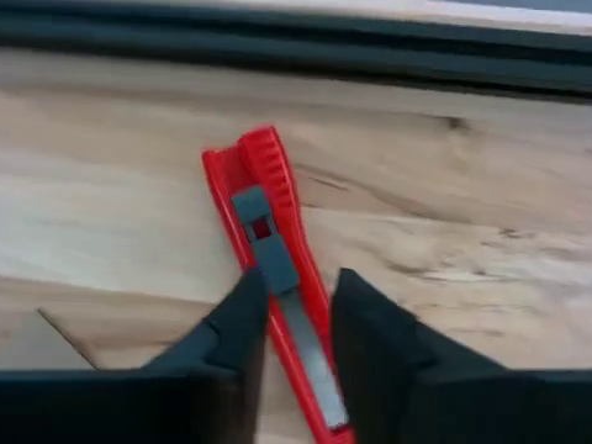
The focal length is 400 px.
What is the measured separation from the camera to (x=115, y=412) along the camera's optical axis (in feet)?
0.11

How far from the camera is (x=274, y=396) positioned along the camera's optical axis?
0.17 meters

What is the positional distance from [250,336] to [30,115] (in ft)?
0.56

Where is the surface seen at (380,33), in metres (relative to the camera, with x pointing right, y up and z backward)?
(0.035, 0.079, -0.171)

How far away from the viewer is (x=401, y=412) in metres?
0.06

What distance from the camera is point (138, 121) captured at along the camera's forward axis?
17.6cm

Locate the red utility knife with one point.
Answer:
(271, 271)

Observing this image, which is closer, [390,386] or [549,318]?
[390,386]

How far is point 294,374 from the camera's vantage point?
0.16m

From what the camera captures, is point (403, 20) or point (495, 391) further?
point (403, 20)

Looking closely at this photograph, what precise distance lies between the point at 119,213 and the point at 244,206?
59 millimetres

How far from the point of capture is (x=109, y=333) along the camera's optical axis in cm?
16.9

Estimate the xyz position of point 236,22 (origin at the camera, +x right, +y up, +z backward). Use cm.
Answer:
(-2.6, 8.6, -17.1)

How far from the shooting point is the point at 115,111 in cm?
17.6

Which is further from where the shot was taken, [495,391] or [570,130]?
[570,130]

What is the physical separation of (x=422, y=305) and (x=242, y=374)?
5.09 inches

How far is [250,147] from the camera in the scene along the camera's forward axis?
6.40 inches

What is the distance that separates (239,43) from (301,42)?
27 mm
